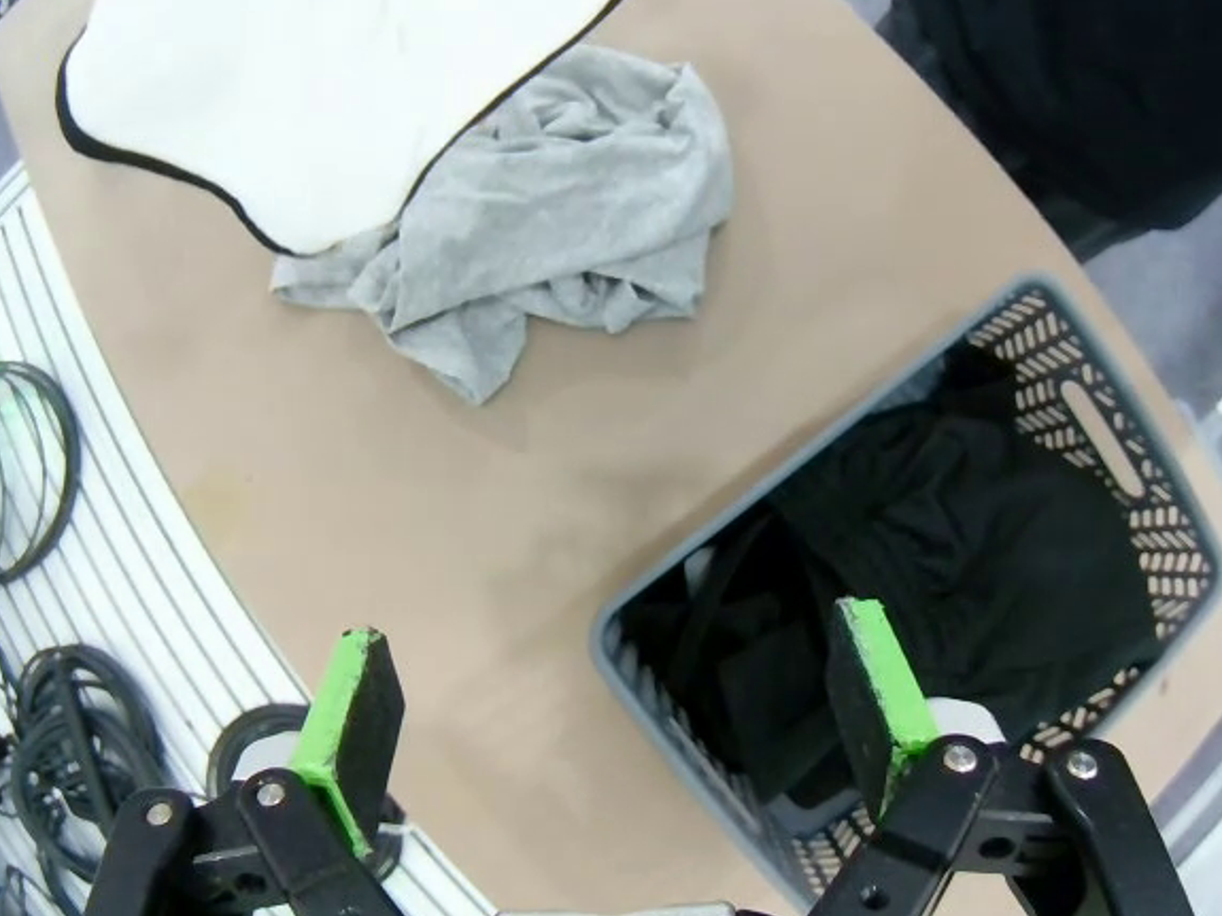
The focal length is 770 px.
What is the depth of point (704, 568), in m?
0.40
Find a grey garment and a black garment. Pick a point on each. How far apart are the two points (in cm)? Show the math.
Grey garment: pixel (570, 211), depth ~ 40.6 cm
Black garment: pixel (1142, 47), depth ~ 42.6 cm
Offset across the image ~ 43.1 cm
Depth offset = 42.6 - 40.6 = 2.0 cm
Straight-line distance = sqrt(offset across the image**2 + depth offset**2) = sqrt(43.1**2 + 2.0**2) = 43.1 cm
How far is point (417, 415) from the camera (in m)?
0.46
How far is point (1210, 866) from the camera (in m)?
1.17
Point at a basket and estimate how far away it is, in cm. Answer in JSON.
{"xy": [1027, 328], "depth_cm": 40.0}
